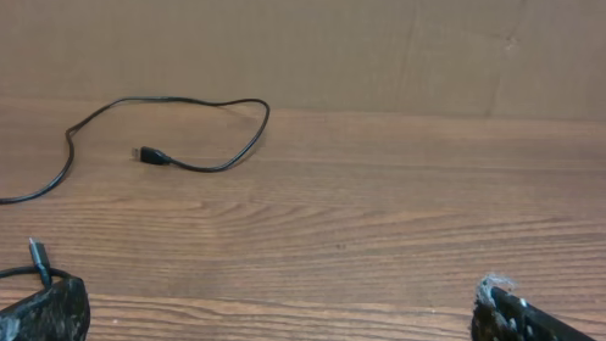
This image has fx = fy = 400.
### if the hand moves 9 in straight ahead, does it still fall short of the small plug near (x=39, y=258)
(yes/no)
no

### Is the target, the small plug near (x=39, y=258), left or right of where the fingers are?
left

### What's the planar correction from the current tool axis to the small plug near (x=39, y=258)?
7.7 in to the left, 5.2 in down

